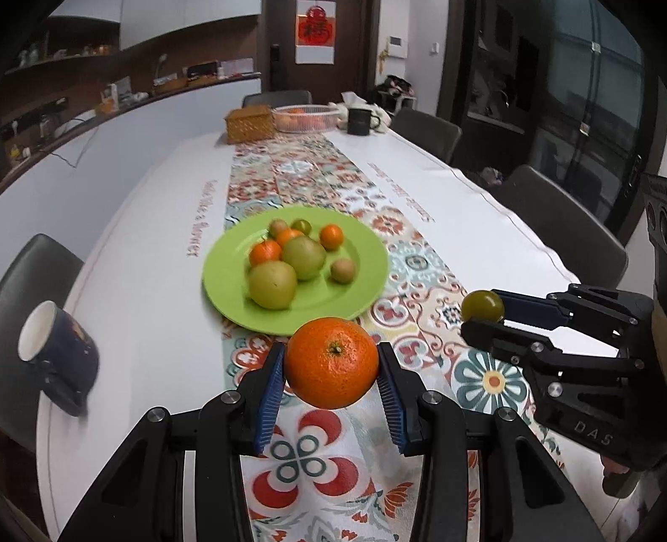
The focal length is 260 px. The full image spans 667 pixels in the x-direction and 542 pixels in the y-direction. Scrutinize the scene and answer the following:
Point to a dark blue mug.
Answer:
(60,346)

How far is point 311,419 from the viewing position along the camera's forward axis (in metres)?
0.189

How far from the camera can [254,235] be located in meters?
0.344

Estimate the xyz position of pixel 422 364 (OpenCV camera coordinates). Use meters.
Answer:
(0.087, 0.090, 0.229)

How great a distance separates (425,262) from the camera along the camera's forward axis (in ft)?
1.108

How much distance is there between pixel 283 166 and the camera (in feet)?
1.887

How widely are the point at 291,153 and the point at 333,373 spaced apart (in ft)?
2.192

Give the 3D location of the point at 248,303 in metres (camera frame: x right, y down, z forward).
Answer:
(-0.088, 0.033, 0.258)

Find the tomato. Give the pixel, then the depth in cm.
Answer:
[482, 305], 13.4 cm

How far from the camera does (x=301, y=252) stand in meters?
0.271

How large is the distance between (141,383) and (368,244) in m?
0.312

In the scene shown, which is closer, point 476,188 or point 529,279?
point 529,279

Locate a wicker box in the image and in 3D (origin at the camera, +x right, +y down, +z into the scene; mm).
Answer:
(249, 123), at (-268, -483, 714)

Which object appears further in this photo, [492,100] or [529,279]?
[492,100]

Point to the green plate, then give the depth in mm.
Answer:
[368,266], 303 mm

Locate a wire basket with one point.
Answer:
(306, 117)

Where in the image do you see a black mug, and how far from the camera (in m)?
[361,121], 0.788 m

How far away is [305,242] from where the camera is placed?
276mm

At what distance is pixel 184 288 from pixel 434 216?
1.355ft

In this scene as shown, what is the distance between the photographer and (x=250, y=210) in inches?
16.52

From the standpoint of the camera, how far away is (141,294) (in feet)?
0.903

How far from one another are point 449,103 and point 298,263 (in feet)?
6.467

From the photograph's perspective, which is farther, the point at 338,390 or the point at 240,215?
the point at 240,215
